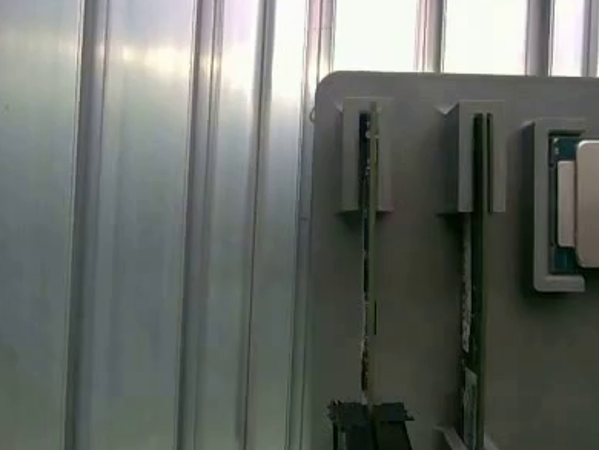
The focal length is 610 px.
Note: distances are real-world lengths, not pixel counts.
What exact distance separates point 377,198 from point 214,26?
0.09 meters

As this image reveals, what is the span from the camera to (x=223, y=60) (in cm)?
22.0

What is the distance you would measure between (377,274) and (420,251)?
0.02m

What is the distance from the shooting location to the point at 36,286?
0.22m

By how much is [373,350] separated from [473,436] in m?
0.04

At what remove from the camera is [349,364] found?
0.21 m

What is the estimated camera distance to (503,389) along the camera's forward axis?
0.675ft

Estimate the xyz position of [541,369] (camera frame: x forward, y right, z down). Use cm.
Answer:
(20.5, 8.5, 5.1)

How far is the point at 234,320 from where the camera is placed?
0.22m

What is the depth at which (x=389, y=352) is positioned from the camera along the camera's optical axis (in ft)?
0.68

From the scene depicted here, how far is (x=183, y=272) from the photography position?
0.22 meters

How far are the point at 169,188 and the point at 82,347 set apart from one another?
0.06 meters

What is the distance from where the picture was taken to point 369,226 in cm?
19.1

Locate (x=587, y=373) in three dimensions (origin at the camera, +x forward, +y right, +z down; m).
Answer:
(0.205, 0.102, 0.053)

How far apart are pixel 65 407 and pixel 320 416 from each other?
0.09 meters

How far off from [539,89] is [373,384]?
119 millimetres

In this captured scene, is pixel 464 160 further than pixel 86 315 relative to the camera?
No

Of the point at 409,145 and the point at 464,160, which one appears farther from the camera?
the point at 409,145

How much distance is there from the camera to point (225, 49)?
0.22 metres

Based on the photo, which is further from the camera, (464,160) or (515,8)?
(515,8)

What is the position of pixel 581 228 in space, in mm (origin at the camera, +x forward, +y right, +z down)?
(193, 93, 1)
